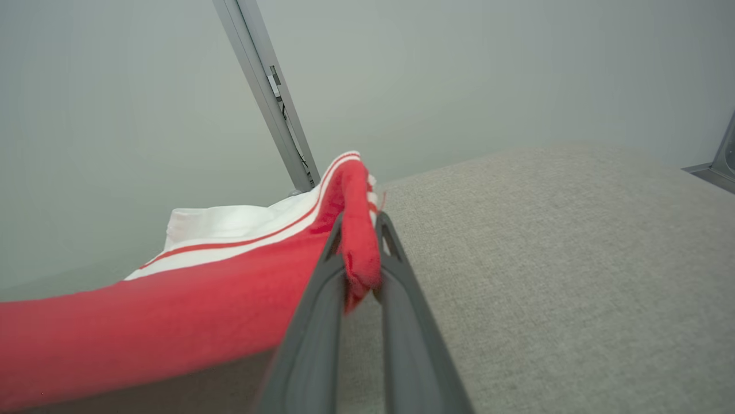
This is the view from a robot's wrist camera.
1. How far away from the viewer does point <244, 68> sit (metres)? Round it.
About 0.51 metres
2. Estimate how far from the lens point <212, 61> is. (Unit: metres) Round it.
About 0.50 metres
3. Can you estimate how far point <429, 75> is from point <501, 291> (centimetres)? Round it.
About 47 centimetres
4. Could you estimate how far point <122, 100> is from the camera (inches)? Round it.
About 20 inches
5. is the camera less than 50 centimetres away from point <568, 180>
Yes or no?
Yes
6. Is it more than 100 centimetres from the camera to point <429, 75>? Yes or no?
No
